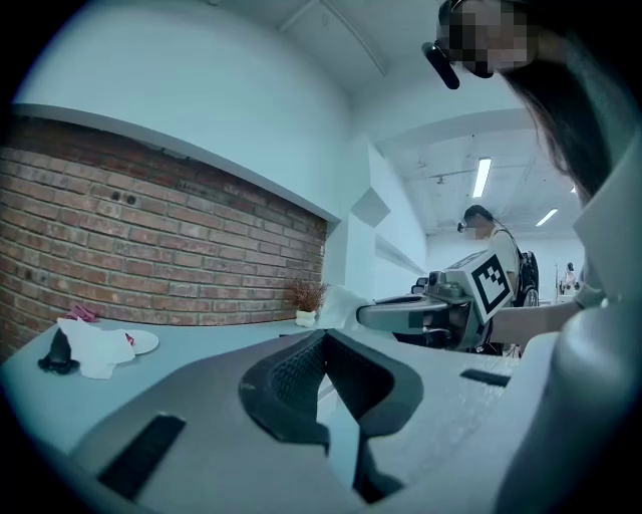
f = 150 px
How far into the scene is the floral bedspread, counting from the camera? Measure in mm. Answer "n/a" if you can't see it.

n/a

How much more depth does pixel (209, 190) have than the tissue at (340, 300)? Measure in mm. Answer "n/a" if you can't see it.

373 millimetres

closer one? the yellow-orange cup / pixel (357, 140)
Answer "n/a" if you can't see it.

n/a

